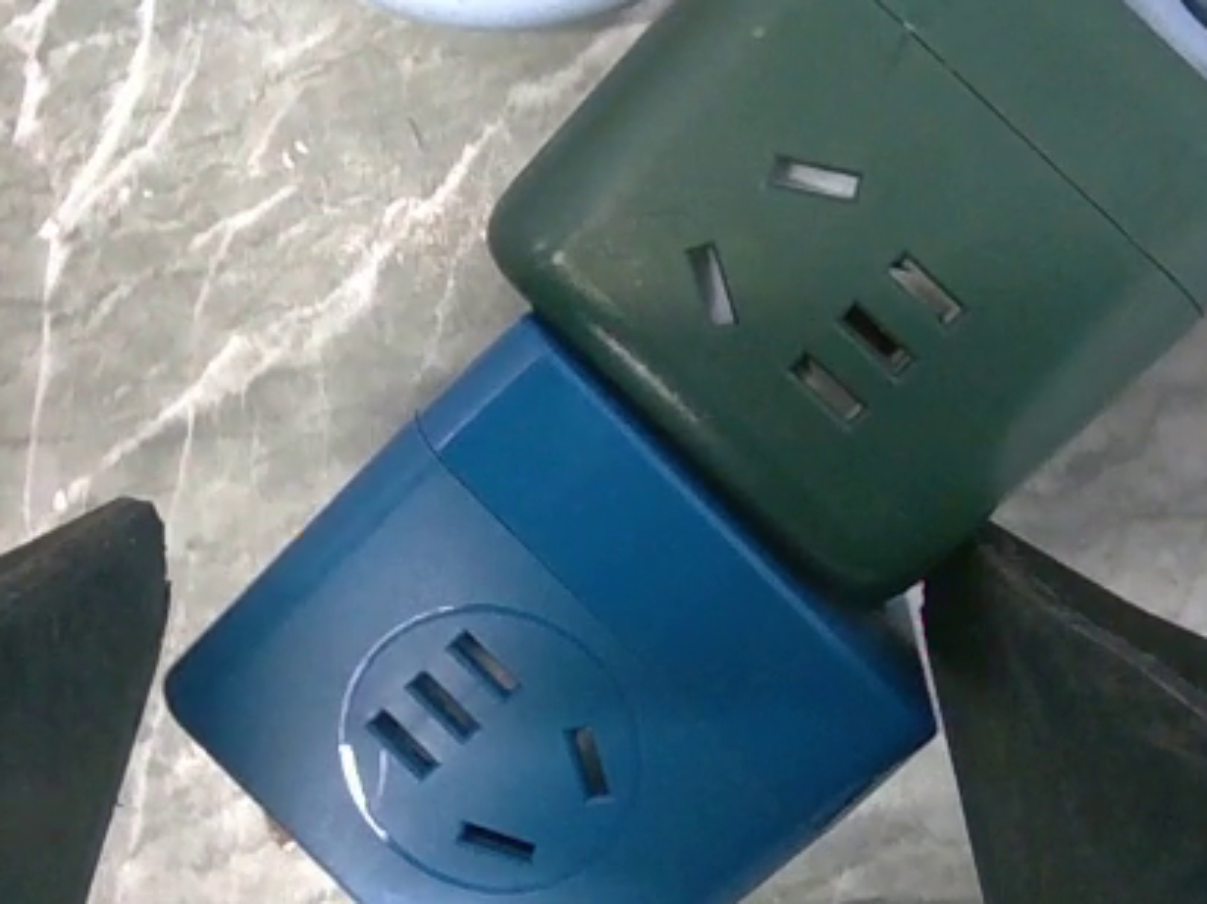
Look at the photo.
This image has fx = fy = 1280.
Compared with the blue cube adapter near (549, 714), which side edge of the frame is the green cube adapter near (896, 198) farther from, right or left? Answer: Left.
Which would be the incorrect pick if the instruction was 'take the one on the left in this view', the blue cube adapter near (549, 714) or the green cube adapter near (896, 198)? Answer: The green cube adapter.
